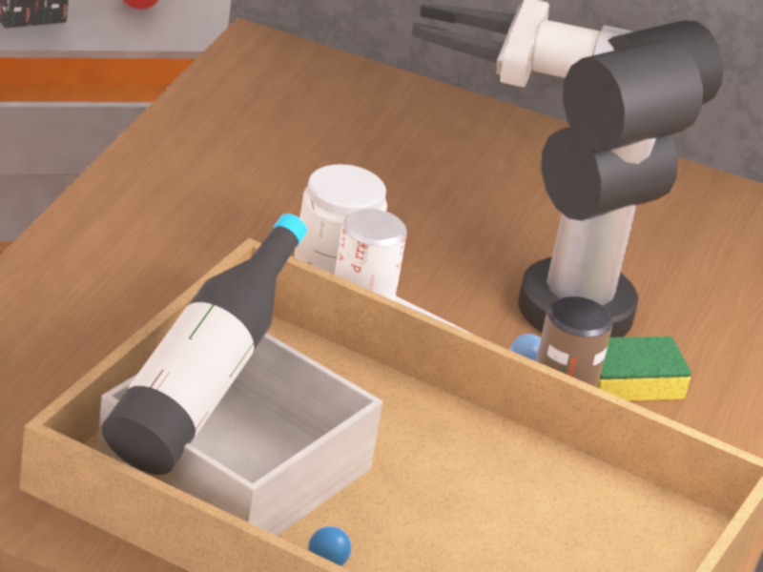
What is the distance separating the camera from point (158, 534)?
2.222 meters

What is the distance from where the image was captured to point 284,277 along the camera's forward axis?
2.533 meters

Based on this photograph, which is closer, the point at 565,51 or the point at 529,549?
the point at 529,549

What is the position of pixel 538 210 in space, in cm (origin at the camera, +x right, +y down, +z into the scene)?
(18.0, -8.7, 281.4)

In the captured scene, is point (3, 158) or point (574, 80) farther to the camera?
point (3, 158)

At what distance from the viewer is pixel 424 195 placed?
2.805 m

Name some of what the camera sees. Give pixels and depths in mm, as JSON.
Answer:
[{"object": "bottle", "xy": [199, 357], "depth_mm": 2254}, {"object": "ball", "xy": [331, 544], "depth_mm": 2225}]

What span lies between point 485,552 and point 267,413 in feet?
0.894

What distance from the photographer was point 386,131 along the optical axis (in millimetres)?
2910

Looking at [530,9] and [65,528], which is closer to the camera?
[65,528]

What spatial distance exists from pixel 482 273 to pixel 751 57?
44.0cm

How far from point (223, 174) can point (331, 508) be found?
0.584 meters

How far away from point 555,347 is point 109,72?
142.4 centimetres

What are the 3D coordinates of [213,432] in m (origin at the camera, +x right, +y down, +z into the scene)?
(-0.163, 0.142, 2.385)

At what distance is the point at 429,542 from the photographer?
230.1 centimetres

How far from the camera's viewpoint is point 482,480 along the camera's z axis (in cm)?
238.9

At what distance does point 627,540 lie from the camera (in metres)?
2.346

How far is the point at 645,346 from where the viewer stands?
2558mm
